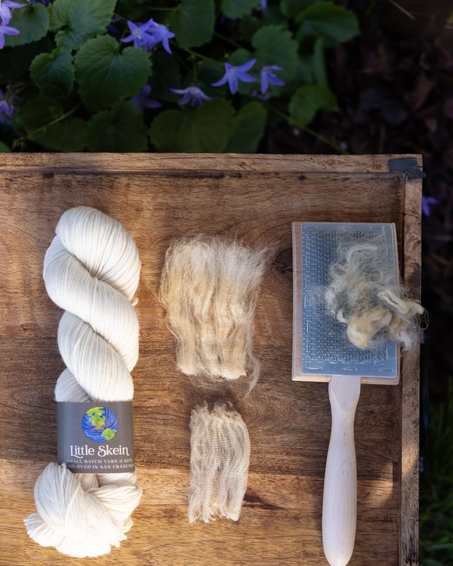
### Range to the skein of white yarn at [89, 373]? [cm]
Depth: 51.7 cm.

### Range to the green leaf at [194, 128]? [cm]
Depth: 59.2 cm.

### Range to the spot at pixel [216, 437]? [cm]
Depth: 55.6 cm.

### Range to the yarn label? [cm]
Depth: 52.1 cm.

